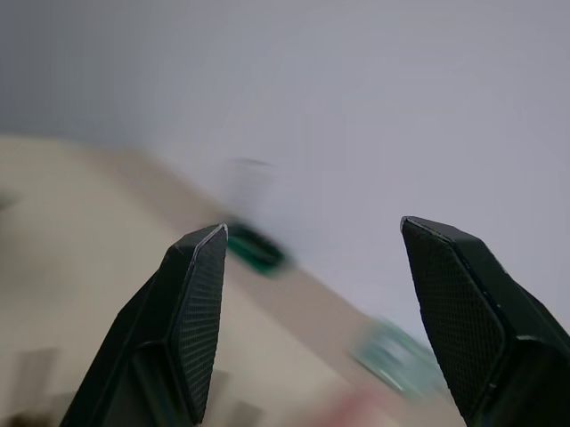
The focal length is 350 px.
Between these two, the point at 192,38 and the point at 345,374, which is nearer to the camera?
the point at 345,374

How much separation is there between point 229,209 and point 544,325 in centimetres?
75.4

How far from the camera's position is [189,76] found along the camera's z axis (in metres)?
0.821

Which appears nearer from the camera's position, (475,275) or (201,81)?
(475,275)

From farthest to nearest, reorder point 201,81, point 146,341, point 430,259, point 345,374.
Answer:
point 201,81 → point 345,374 → point 430,259 → point 146,341

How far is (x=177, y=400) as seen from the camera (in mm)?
65

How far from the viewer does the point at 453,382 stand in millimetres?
74

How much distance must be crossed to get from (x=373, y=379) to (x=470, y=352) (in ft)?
1.625

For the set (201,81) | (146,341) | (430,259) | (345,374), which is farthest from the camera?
(201,81)

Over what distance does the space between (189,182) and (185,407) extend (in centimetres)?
80.7

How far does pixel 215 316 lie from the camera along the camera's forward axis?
86 millimetres

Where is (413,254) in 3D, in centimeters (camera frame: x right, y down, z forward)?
(3.6, 1.1, 9.6)

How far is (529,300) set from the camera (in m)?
0.063

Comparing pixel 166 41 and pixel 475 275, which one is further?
pixel 166 41

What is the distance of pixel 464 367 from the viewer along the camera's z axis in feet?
0.227

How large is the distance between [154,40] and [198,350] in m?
0.957

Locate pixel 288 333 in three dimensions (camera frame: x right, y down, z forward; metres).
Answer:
(0.011, 0.175, 0.510)

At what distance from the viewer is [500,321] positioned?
0.060m

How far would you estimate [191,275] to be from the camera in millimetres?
71

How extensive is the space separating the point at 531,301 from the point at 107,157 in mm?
840

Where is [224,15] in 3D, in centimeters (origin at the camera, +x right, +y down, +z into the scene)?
(-12.4, -43.9, 77.2)

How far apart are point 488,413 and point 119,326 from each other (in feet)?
0.226

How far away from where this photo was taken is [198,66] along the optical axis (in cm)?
80.9
